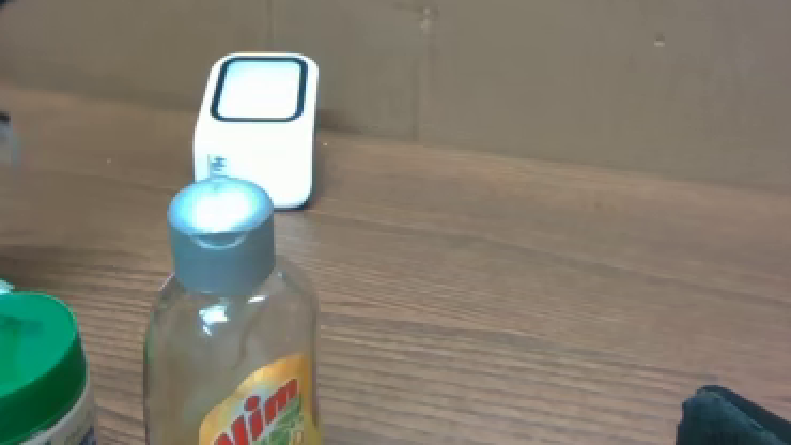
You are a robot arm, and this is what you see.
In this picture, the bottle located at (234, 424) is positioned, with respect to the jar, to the right.
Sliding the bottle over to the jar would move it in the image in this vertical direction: up.
